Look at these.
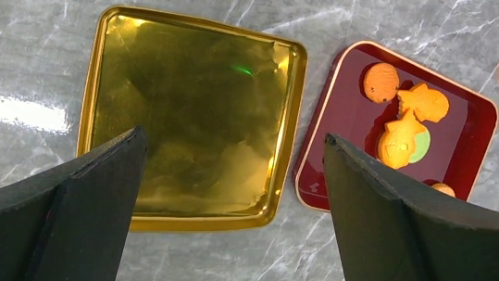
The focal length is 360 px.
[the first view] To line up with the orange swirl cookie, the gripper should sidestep right.
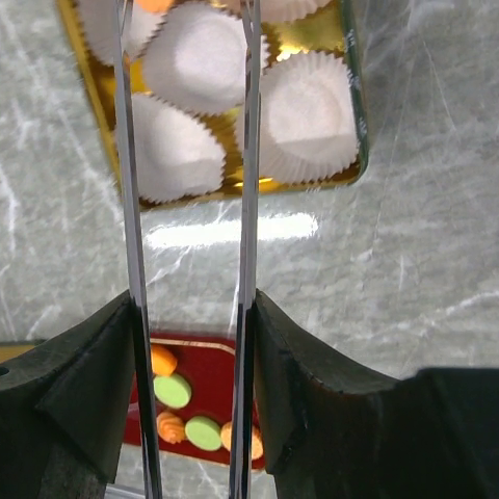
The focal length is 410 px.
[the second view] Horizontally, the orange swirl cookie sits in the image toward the left.
